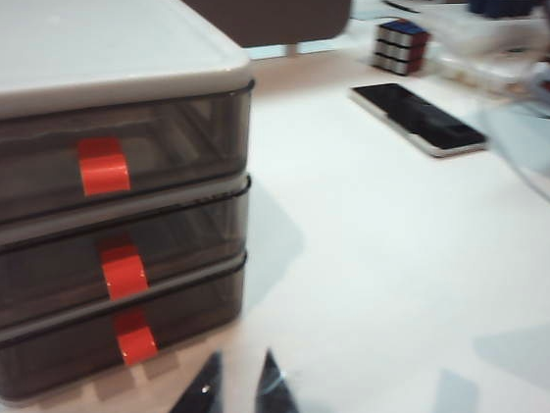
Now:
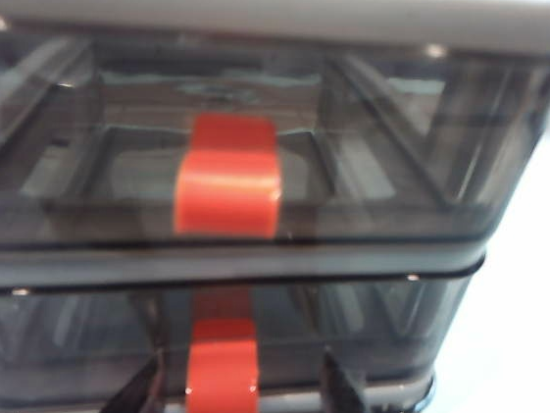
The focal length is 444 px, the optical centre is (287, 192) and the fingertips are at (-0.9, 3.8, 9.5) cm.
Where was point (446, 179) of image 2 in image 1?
[220, 145]
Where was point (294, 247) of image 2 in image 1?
[148, 194]
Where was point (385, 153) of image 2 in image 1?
[191, 134]
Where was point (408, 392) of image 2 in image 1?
[234, 263]
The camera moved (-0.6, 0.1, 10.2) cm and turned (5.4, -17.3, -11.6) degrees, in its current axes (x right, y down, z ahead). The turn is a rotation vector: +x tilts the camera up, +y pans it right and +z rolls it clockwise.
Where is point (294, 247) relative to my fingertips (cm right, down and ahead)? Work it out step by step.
Same point in image 1: (148, 194)
Lens distortion: small, but the parallax is too slight for a reliable depth
Depth by eye ≈ 9.2 cm
Right of the camera = (x − centre x) × depth / focal length = (294 − 287) × 9.2 / 444 = 0.1 cm
Down from the camera = (y − centre y) × depth / focal length = (247 − 192) × 9.2 / 444 = 1.1 cm
From the fingertips = (right, down, depth) − fingertips = (0.1, 1.1, 9.2) − (-0.9, 3.8, 9.5) = (1.0, -2.7, -0.3) cm
Is that point where the fingertips would close? no
